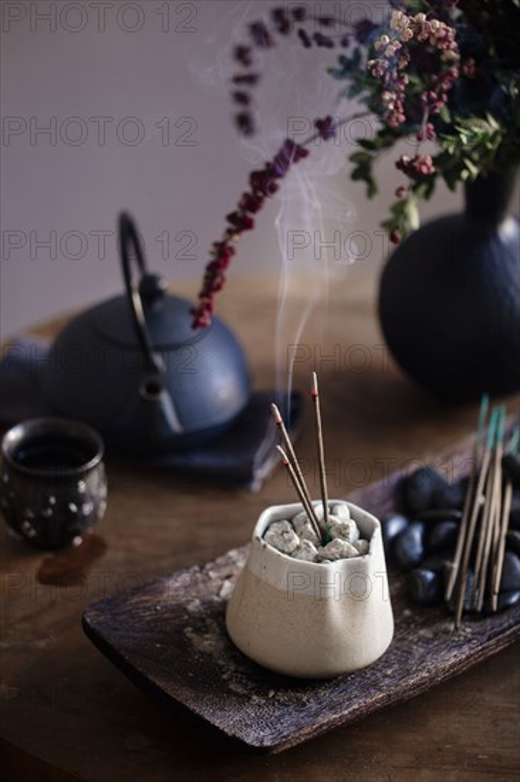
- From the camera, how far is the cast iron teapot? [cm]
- 111.7 cm
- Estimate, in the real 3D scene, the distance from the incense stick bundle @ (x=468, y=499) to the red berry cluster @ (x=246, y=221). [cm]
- 21.8 cm
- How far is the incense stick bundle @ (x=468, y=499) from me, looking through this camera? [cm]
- 105.6 cm
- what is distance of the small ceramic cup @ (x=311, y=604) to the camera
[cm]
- 90.8 cm
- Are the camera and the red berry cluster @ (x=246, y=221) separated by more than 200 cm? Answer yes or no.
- No
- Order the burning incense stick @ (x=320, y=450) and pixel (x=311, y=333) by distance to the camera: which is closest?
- The burning incense stick @ (x=320, y=450)
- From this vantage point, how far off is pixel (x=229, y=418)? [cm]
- 114.9 cm
